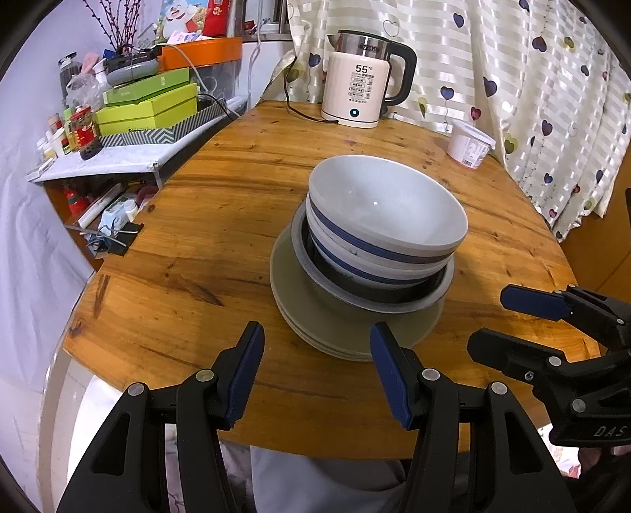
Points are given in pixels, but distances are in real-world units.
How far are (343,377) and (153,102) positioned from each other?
1.800ft

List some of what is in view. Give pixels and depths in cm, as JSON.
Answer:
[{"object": "round wooden desk", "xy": [221, 221], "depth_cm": 25.8}, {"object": "top bowl", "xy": [390, 209], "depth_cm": 18.1}]

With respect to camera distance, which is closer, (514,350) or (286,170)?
(514,350)

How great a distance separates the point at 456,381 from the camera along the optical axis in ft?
0.541

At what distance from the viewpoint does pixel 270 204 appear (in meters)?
0.283

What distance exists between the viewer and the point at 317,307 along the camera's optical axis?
0.171m

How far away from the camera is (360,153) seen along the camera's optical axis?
15.85 inches

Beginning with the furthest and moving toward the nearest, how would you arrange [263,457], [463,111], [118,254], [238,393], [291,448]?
[463,111] → [118,254] → [263,457] → [291,448] → [238,393]

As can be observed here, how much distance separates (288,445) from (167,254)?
209 millimetres

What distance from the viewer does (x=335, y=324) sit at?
0.162 meters

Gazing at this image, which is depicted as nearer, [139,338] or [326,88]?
[139,338]

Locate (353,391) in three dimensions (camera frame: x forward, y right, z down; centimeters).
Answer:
(15.9, 2.8, 9.9)

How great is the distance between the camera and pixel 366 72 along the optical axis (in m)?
0.402

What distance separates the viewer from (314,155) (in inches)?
14.83

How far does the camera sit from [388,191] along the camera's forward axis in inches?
7.22

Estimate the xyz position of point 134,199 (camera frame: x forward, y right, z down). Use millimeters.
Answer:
(598, -568, -186)

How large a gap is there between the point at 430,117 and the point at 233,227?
0.711 meters

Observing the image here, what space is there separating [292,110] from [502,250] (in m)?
0.560
